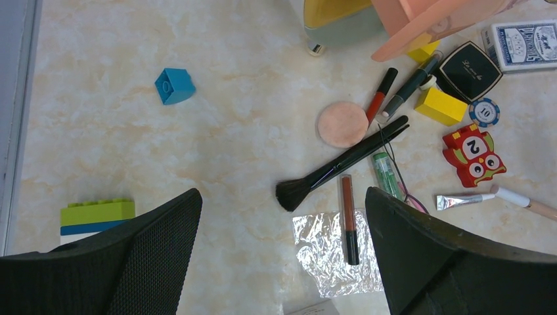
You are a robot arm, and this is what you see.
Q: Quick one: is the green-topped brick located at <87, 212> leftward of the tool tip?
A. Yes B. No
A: A
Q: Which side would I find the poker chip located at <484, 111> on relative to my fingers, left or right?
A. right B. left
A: A
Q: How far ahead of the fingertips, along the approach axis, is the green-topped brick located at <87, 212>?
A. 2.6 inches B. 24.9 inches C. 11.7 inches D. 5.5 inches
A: A
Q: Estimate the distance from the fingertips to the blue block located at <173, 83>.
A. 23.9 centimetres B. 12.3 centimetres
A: A
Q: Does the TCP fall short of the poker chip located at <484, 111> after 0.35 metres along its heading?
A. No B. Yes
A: A
